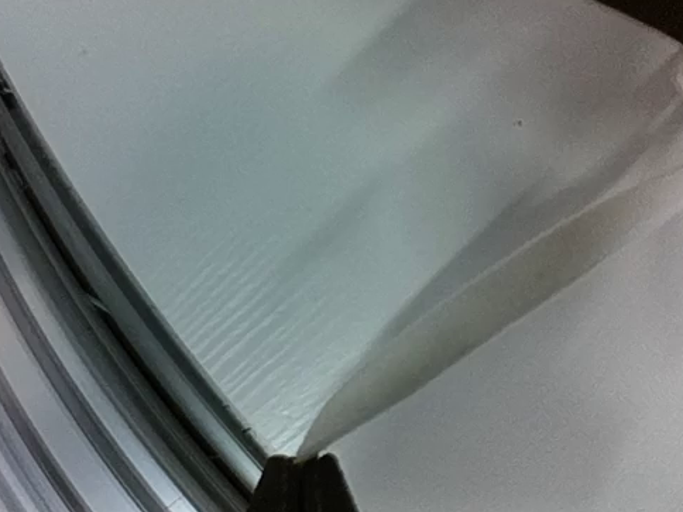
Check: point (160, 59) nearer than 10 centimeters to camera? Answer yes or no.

No.

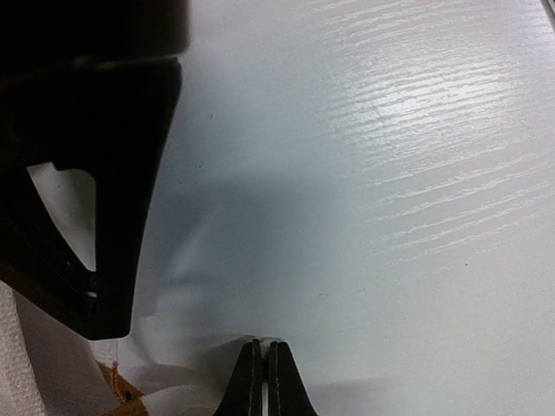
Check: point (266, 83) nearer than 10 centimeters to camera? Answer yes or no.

Yes.

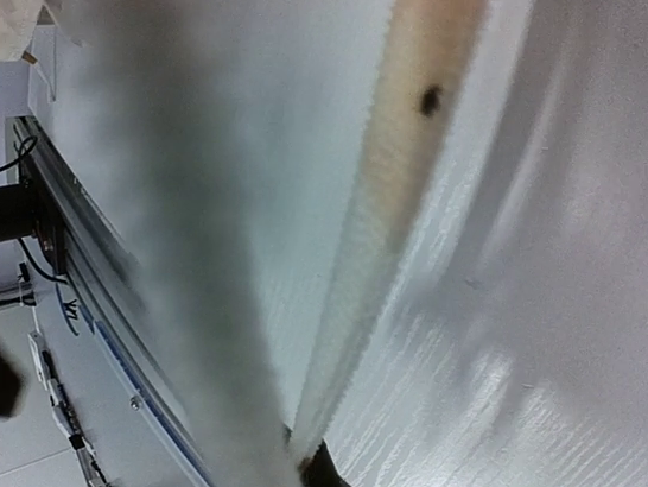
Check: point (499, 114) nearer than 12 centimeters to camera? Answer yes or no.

Yes.

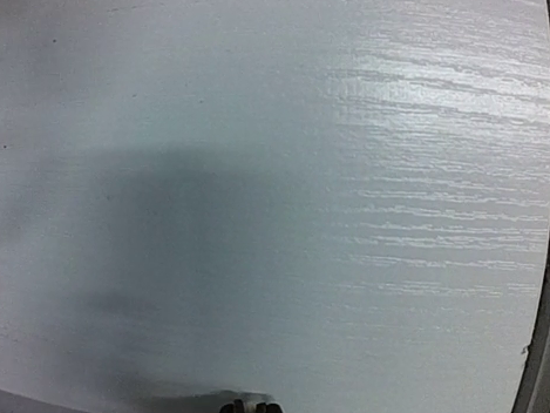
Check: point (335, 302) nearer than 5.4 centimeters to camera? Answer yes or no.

No.

